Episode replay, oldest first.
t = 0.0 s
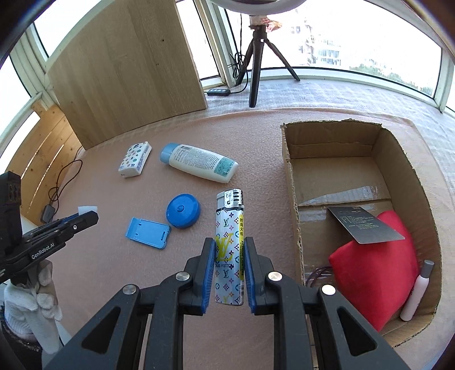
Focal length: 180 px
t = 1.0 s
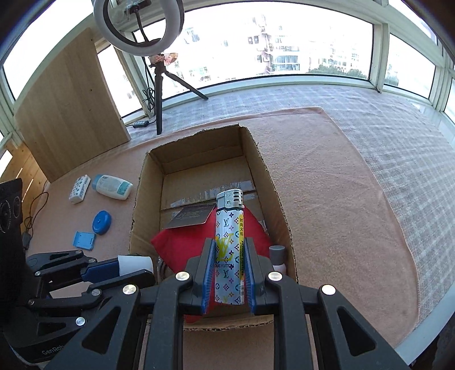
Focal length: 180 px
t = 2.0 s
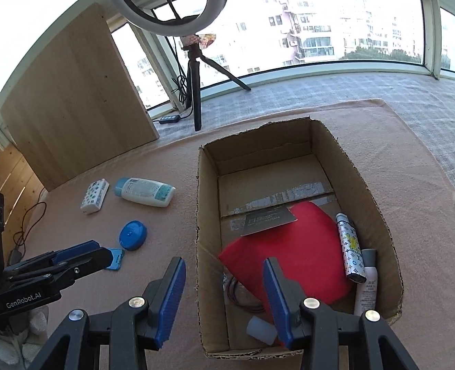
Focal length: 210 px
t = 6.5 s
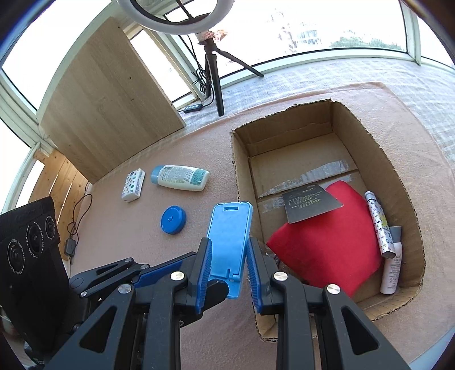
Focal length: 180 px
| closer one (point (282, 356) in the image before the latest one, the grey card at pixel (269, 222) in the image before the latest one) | point (282, 356) in the image before the latest one |
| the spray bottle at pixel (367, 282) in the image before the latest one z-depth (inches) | 5.6 |
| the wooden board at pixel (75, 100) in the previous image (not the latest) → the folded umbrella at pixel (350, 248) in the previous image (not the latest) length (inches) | 25.1 |
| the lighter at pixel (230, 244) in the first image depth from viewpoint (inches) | 4.4 |
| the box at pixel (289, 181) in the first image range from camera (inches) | 6.5 |
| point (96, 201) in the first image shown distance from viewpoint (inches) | 12.8 |
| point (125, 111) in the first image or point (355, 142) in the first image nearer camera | point (355, 142) in the first image |
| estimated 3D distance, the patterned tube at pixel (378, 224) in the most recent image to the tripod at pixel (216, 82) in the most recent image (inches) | 16.1 |
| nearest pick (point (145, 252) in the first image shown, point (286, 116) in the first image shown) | point (145, 252) in the first image shown |
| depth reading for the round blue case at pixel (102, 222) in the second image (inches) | 10.7 |
